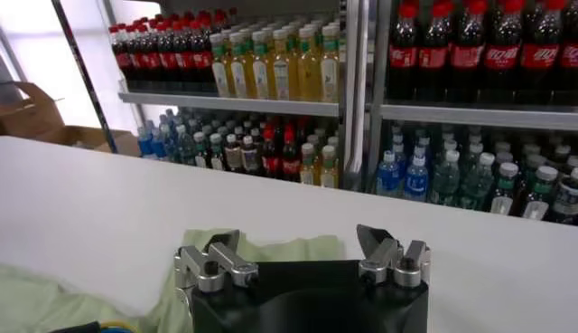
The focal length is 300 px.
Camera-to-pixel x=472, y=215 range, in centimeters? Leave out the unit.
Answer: 29.9
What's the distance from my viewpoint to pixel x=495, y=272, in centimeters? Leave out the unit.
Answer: 24.0
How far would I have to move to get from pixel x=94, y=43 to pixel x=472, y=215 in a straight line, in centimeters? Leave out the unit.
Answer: 237.2
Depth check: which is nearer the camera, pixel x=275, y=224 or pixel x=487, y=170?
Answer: pixel x=275, y=224
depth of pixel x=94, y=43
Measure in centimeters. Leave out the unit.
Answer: 194.0
